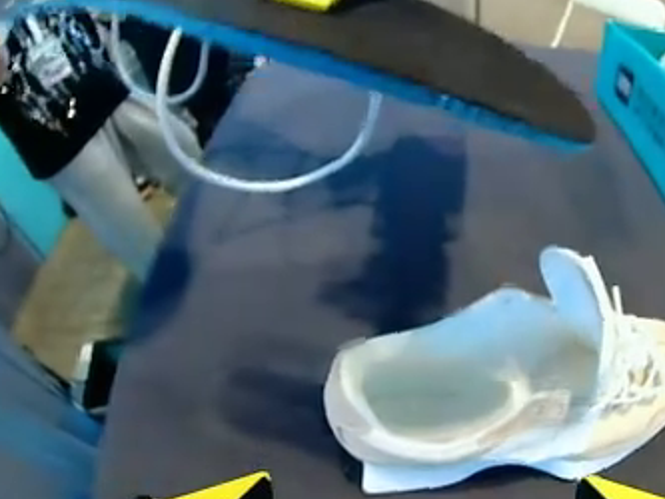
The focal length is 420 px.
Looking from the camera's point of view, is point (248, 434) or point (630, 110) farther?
point (630, 110)

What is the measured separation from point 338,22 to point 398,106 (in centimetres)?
55.8

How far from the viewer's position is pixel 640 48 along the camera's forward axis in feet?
1.342

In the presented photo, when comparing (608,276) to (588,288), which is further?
(608,276)

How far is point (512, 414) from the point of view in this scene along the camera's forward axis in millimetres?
188

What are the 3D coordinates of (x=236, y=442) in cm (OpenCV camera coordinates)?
(-8.7, 15.7, 32.4)

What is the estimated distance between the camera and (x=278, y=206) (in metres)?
0.515

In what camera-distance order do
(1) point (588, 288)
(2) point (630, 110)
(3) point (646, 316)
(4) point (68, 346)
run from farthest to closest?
1. (4) point (68, 346)
2. (2) point (630, 110)
3. (3) point (646, 316)
4. (1) point (588, 288)

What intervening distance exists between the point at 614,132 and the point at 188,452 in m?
0.667

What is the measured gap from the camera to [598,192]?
0.426 metres

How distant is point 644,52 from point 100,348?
1.294 meters

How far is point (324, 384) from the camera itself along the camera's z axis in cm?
34.2

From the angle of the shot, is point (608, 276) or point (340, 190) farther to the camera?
point (340, 190)

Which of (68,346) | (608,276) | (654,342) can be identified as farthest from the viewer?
(68,346)

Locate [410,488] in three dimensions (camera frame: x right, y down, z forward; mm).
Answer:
(50, 168, 260)

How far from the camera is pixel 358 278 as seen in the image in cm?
41.0

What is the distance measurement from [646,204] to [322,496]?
18.58 inches

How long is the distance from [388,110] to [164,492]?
0.577 m

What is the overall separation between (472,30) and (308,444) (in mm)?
301

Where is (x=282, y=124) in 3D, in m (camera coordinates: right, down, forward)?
(-0.086, -0.203, 0.663)

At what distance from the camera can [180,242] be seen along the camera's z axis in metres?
0.519

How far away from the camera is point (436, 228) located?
434 millimetres

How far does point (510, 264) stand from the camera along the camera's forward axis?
38.2 centimetres
